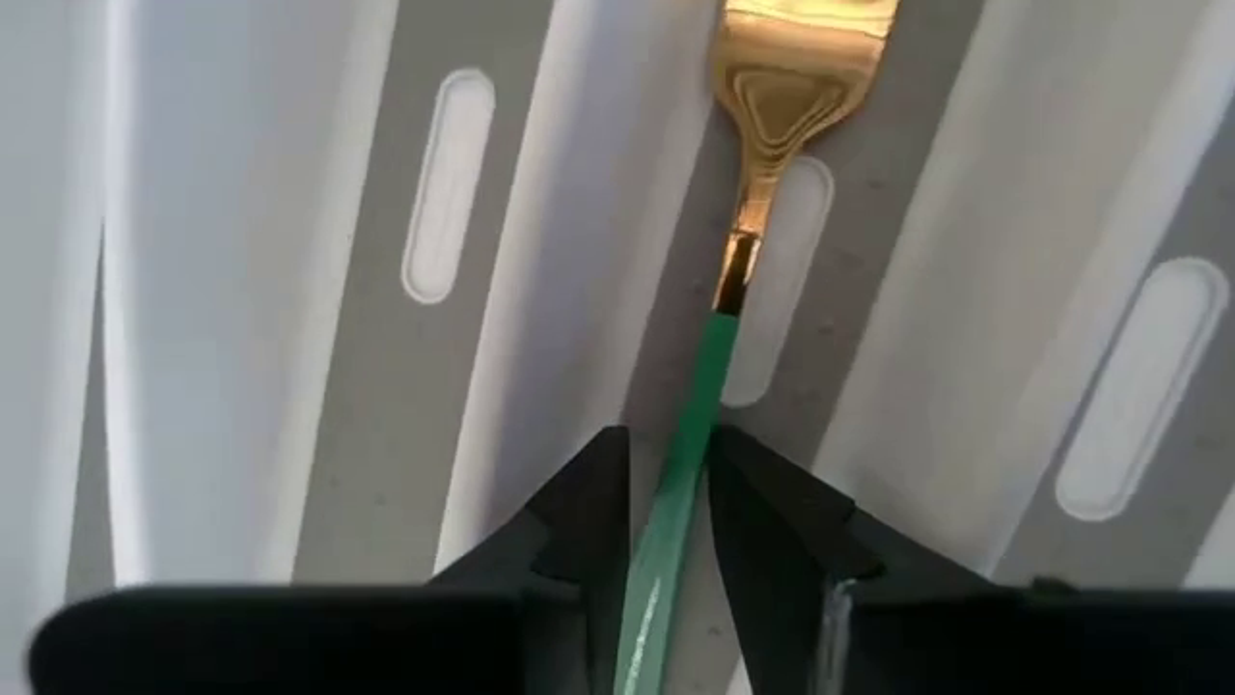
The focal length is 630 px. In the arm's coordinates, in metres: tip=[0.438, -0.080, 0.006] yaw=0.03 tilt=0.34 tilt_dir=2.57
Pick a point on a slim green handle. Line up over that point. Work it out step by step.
Slim green handle: pixel (699, 394)
Where the gripper would land: (676, 453)
Offset right in the image: about 0.004 m
Offset up in the image: about 0.012 m
Image right, in the arm's axes = (cos(yaw), sin(yaw)) = (cos(0.03), sin(0.03)) = (1.000, 0.030)
Image up, in the arm's axes = (-sin(yaw), cos(yaw)) = (-0.030, 1.000)
Move = offset right * image right + offset up * image up = 0.004 * (1.000, 0.030) + 0.012 * (-0.030, 1.000) = (0.004, 0.012) m
New position = tip + move = (0.438, -0.080) + (0.004, 0.012) = (0.442, -0.068) m
Length of the move = sqrt(0.004^2 + 0.012^2) = 0.013 m
Lined up before moving (within 0.02 m)? 0.013 < 0.02, so yes
